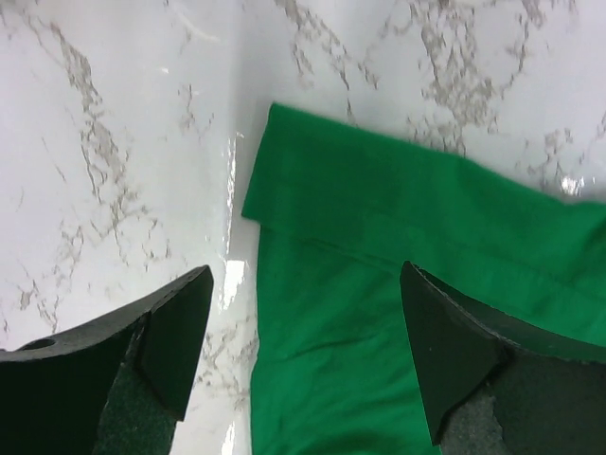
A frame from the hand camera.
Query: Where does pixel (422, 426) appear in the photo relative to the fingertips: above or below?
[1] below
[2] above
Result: [1]
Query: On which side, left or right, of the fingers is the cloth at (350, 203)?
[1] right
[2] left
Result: [1]
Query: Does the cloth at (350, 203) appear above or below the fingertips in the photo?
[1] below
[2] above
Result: [2]
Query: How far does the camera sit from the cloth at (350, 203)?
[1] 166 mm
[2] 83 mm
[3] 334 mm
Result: [1]
